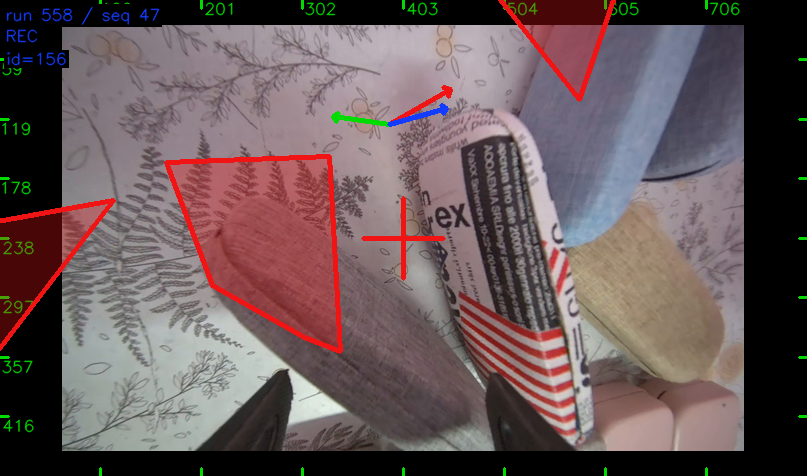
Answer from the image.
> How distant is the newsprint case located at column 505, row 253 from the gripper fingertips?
6.5 cm
